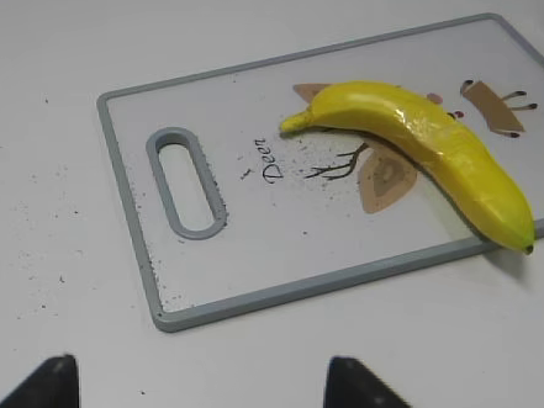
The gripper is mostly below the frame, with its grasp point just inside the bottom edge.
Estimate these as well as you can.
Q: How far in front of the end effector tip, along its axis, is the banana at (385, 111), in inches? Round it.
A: roughly 13 inches
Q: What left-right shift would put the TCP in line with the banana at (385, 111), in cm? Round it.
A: right by 13 centimetres
